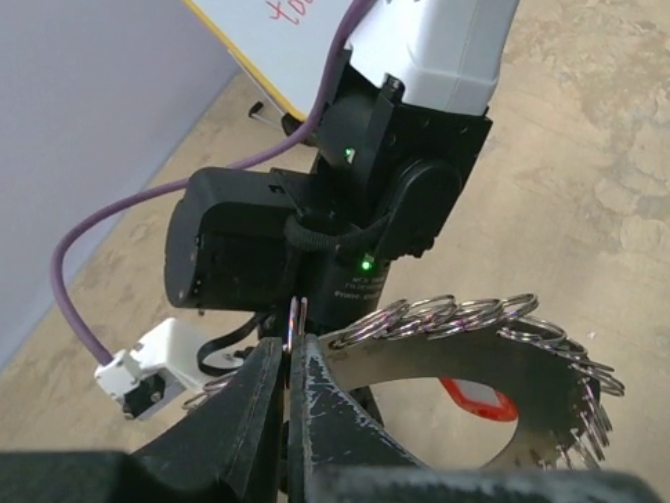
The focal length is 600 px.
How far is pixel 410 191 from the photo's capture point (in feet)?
0.876

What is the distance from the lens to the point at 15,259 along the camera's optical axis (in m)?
0.725

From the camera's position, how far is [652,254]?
44.2 centimetres

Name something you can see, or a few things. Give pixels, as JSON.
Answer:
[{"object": "keyring", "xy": [543, 373]}]

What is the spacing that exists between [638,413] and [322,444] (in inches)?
14.40

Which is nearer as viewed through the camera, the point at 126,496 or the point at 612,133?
the point at 126,496

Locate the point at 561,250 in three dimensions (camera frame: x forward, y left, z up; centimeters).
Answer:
(47.7, -18.0, 0.1)

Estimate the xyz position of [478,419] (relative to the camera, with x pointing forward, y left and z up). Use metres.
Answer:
(0.420, -0.101, -0.118)

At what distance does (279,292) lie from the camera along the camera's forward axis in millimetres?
295

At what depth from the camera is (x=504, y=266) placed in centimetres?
49.0

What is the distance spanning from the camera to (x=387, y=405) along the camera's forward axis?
0.457 metres

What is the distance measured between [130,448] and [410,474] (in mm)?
563

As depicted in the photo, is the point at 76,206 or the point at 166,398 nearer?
the point at 166,398

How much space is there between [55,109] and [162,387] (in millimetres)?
537

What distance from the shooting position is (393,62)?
0.843 feet

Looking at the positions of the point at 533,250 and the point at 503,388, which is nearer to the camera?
the point at 503,388

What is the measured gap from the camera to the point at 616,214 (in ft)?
1.559

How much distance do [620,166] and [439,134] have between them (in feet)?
0.992
